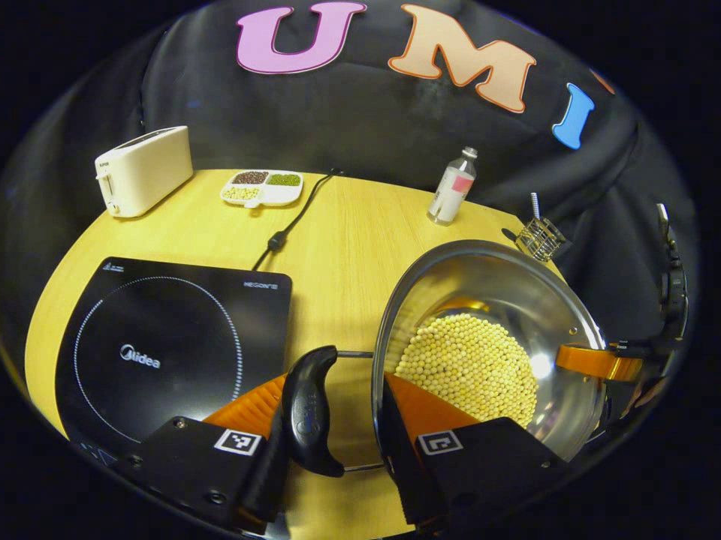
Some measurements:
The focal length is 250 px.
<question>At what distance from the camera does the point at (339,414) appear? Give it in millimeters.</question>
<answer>170</answer>
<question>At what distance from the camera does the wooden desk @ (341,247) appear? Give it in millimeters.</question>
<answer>332</answer>
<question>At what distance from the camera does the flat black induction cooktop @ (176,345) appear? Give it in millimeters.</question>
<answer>133</answer>
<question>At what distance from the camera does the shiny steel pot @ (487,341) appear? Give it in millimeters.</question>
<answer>193</answer>
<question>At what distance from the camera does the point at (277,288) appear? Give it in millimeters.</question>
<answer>201</answer>
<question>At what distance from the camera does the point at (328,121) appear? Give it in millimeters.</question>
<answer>440</answer>
